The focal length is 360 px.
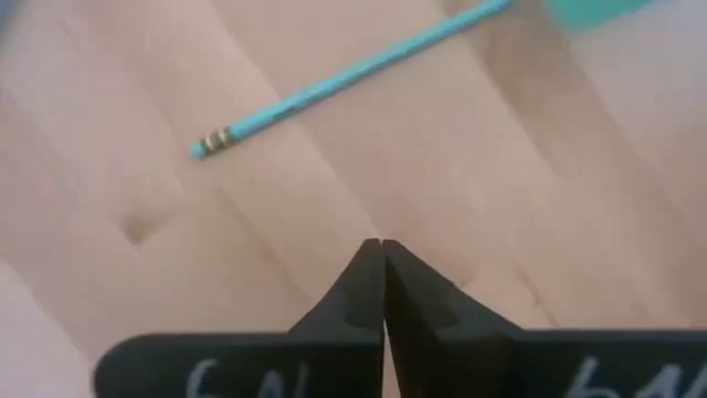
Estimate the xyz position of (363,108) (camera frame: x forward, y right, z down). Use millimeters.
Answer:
(172, 5, -44)

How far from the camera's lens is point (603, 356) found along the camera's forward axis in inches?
1.31

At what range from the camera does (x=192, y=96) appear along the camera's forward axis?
162mm

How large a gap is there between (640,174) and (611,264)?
0.052 metres

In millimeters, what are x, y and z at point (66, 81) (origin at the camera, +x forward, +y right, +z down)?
(155, -127, -52)

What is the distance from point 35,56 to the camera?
0.504ft

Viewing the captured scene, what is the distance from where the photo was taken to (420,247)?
0.578ft

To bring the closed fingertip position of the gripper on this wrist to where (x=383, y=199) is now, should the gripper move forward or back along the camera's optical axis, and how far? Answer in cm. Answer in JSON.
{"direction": "forward", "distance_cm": 6.5}

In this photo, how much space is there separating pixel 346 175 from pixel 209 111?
0.070 meters

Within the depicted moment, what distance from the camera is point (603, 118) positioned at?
0.188m

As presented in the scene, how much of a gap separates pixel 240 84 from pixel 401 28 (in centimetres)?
8.3

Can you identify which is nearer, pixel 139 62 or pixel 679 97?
pixel 139 62

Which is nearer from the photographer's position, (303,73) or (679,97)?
(303,73)

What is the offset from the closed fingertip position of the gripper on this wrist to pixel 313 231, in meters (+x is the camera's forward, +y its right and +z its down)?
(0.060, -0.030, -0.003)

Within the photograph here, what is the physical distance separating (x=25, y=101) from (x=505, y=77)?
224 millimetres

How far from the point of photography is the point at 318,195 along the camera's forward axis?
170 millimetres

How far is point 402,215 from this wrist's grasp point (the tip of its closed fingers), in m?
0.068

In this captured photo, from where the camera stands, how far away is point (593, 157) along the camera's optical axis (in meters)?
0.188

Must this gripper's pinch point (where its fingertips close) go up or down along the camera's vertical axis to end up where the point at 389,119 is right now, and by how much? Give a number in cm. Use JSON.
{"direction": "up", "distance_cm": 5.8}

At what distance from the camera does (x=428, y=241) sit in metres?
0.177

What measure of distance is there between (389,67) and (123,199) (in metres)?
0.138

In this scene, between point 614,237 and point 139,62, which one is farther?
point 614,237

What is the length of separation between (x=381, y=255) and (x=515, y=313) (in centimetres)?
13.1

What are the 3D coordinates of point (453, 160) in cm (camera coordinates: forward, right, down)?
(17.8, 5.0, -2.0)

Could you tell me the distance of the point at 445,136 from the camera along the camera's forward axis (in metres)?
0.177
